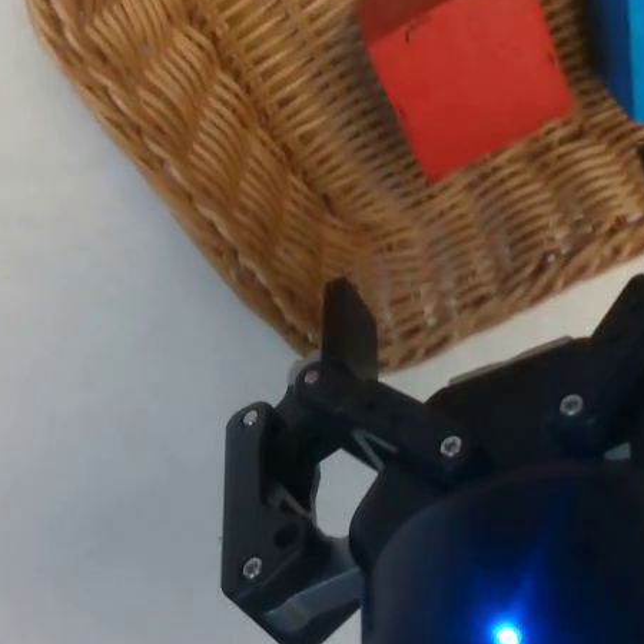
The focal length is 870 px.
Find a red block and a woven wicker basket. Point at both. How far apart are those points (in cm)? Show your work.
Red block: at (465, 65), depth ≈ 24.5 cm
Woven wicker basket: at (244, 100), depth ≈ 31.2 cm
Offset in the image plane ≈ 7.1 cm
Depth offset = 31.2 - 24.5 = 6.7 cm
Total distance = sqrt(offset in the image plane^2 + depth offset^2) = sqrt(7.1^2 + 6.7^2) = 9.8 cm
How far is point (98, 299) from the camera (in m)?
0.379
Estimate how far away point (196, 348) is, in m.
0.395
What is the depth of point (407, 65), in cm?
24.6
